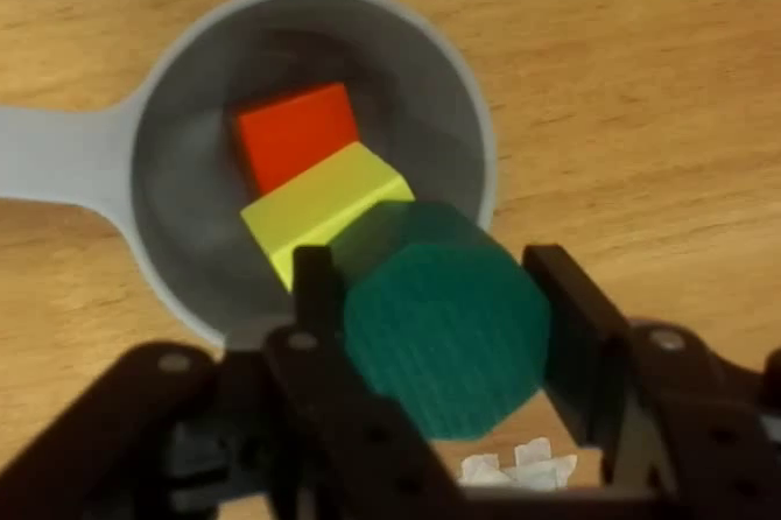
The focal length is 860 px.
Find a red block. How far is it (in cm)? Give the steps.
Pixel: (293, 130)
Endpoints: (240, 154), (354, 121)
Size in the image = √((354 - 240)² + (154 - 121)²) = 119 px
Real size ≈ 3.0 cm
Distance from the camera = focal length × real size / size in the image = 860 × 3.0 / 119 = 21.7 cm
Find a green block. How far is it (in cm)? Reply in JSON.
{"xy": [448, 304], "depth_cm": 15.3}
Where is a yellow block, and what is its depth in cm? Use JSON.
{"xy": [318, 202], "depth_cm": 19.8}
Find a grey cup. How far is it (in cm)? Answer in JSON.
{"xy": [136, 161], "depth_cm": 19.5}
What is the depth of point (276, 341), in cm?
12.6
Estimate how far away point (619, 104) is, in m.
0.27
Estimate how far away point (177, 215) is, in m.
0.23
